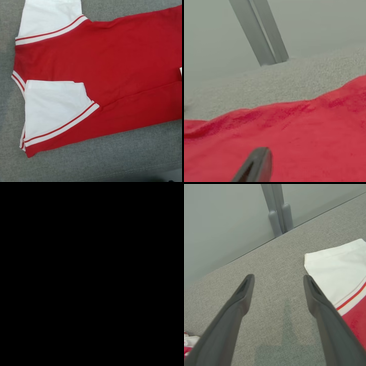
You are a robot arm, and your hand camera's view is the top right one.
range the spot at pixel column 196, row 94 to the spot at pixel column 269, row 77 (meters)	0.10
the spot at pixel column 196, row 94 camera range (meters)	0.40
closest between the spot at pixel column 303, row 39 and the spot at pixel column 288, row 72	spot at pixel column 288, row 72
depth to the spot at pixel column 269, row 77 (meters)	0.37
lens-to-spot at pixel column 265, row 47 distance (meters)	0.74
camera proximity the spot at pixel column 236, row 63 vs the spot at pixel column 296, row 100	spot at pixel column 296, row 100
